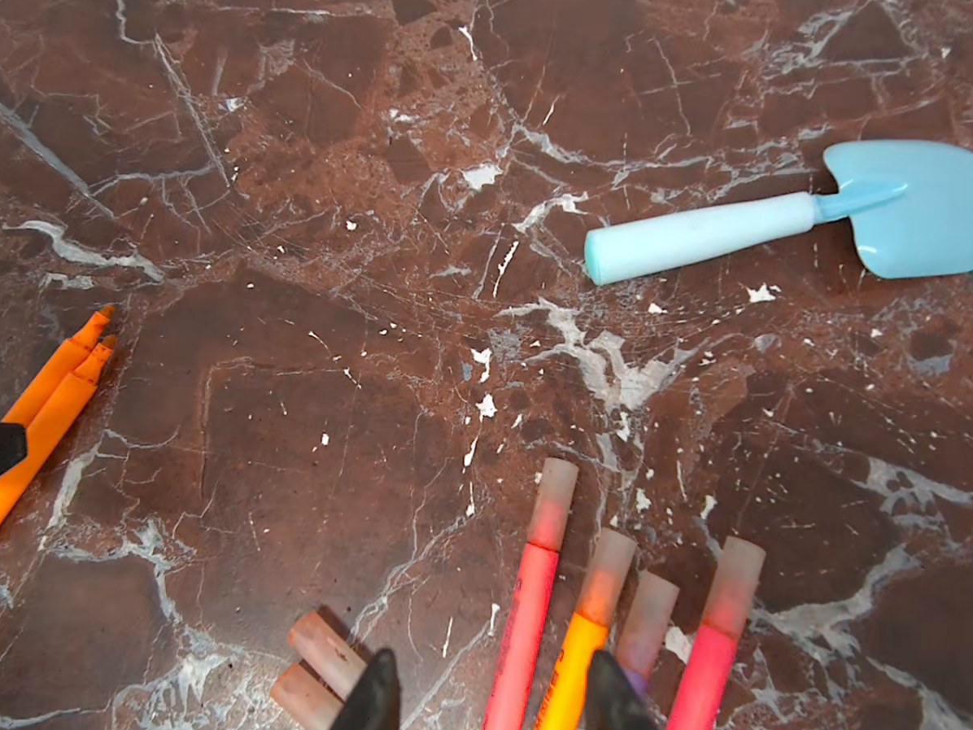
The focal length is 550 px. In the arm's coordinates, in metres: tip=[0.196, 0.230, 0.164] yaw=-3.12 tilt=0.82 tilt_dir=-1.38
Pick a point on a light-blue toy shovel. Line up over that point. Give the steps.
Light-blue toy shovel: at (930, 202)
Spot straight below the gripper: (539, 611)
Gap right in the image: about 0.185 m
Gap up in the image: about 0.162 m
Image right, in the arm's axes = (cos(yaw), sin(yaw)) = (cos(-3.12), sin(-3.12)) = (-1.000, -0.022)
Image up, in the arm's axes = (-sin(yaw), cos(yaw)) = (0.022, -1.000)
Move = gap right * image right + gap up * image up = 0.185 * (-1.000, -0.022) + 0.162 * (0.022, -1.000) = (-0.181, -0.166) m
Goal = tip + move = (0.196, 0.230) + (-0.181, -0.166) = (0.015, 0.064) m
Length of the move = sqrt((-0.181)^2 + (-0.166)^2) = 0.246 m
Lined up before moving (within 0.02 m)? 0.246 >= 0.02, so no
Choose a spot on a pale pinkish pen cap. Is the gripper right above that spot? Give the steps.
Pale pinkish pen cap: at (740, 565)
Spot straight below the gripper: (539, 611)
Gap right in the image: about 0.082 m
Gap up in the image: about 0.016 m
Image right, in the arm's axes = (cos(yaw), sin(yaw)) = (cos(-3.12), sin(-3.12)) = (-1.000, -0.022)
Image up, in the arm's axes = (-sin(yaw), cos(yaw)) = (0.022, -1.000)
Move = gap right * image right + gap up * image up = 0.082 * (-1.000, -0.022) + 0.016 * (0.022, -1.000) = (-0.082, -0.018) m
Goal = tip + move = (0.196, 0.230) + (-0.082, -0.018) = (0.114, 0.212) m
Length of the move = sqrt((-0.082)^2 + (-0.018)^2) = 0.084 m
Lined up (within 0.02 m)? 0.084 >= 0.02, so no
